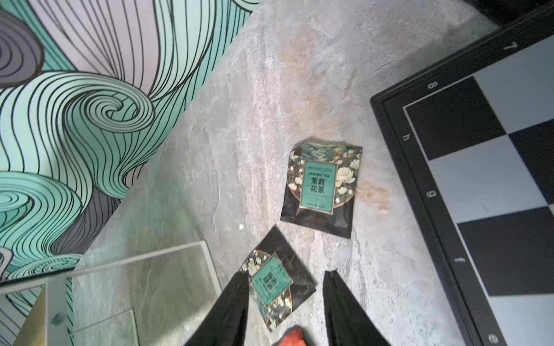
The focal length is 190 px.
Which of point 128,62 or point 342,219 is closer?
point 342,219

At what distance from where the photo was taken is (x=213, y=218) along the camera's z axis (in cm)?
29.4

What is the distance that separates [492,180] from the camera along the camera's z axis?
115 millimetres

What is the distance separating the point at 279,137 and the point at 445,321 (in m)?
0.215

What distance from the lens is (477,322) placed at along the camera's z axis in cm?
11.5

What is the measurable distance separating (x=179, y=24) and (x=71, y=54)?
0.152 m

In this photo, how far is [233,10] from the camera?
1.003 feet

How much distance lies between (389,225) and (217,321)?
0.514 feet

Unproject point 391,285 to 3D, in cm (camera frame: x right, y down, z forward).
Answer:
(9.4, 9.2, 16.7)

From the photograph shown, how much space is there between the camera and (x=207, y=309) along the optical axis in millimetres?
287

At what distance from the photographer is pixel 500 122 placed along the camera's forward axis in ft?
0.375

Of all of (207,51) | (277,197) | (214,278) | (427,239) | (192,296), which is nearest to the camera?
(427,239)

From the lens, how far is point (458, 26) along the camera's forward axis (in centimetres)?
15.6

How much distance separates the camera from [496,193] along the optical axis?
114 mm

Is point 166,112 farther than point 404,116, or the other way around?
point 166,112

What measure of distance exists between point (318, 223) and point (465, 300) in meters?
0.115

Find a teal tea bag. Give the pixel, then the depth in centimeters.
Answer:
(271, 282), 22.7 centimeters

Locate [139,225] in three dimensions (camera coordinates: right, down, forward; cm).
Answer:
(-30.6, 10.9, 41.6)
